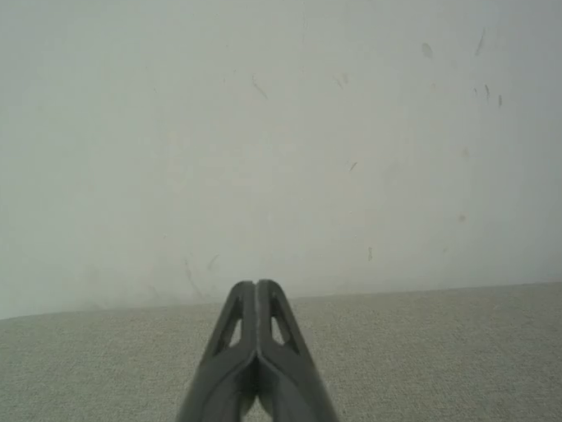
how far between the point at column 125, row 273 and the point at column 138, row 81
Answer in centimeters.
27.5 cm
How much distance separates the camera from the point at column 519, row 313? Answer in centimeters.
38.4 cm
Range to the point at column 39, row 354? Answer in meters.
0.383 m
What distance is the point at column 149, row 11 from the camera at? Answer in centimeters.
45.5 cm
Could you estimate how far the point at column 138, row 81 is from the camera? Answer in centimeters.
48.2 cm
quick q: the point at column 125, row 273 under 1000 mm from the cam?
yes
